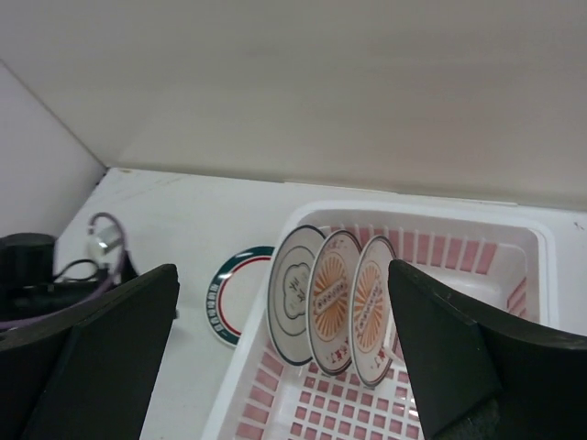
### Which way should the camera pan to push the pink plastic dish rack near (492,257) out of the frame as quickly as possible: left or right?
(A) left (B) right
(A)

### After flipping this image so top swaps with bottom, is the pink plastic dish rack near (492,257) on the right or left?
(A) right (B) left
(A)

